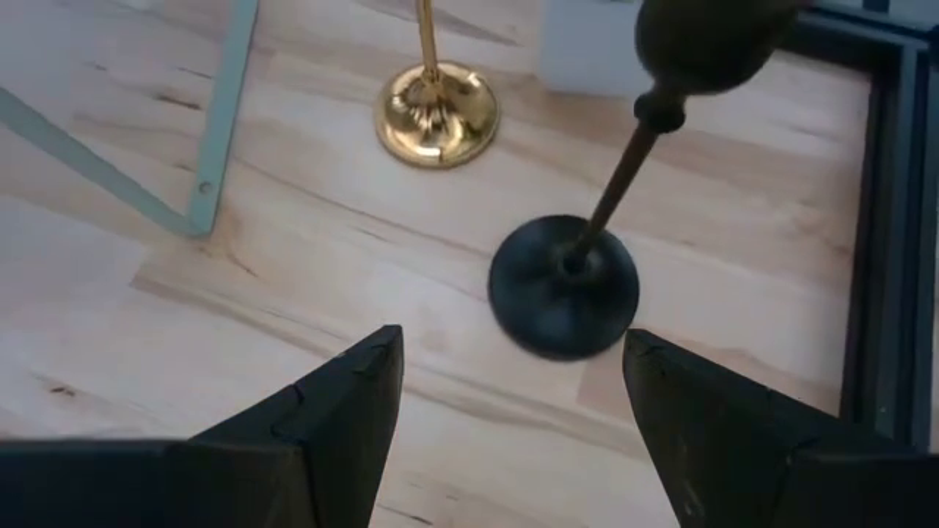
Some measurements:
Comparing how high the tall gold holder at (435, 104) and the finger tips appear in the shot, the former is higher.
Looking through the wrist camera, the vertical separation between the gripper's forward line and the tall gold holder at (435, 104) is 4.7 cm up.
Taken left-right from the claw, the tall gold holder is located 2.9 cm left.
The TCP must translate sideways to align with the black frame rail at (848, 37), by 19.2 cm right.
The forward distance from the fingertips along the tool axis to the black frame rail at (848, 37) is 18.4 cm.
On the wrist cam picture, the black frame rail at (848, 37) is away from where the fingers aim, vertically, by 8.1 cm up.
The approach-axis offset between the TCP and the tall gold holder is 16.0 cm.
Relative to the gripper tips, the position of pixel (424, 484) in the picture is lower.
